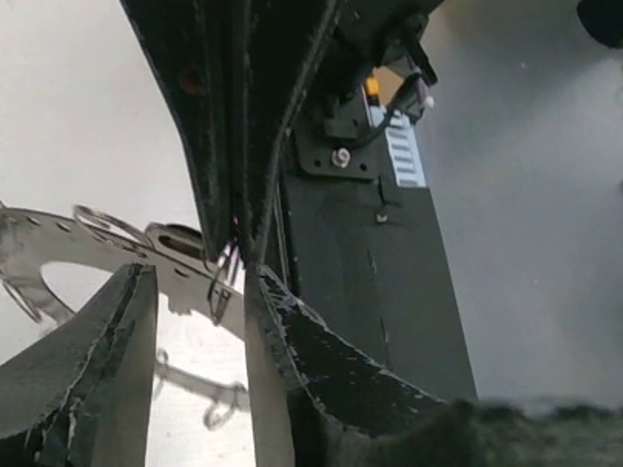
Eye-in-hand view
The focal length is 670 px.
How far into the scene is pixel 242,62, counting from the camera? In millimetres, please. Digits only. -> 118
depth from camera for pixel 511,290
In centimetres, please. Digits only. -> 56.2
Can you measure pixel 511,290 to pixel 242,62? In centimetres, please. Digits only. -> 48.0
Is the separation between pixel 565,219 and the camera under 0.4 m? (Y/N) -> N
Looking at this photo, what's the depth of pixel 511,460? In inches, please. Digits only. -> 1.3
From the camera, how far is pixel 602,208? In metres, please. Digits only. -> 0.651
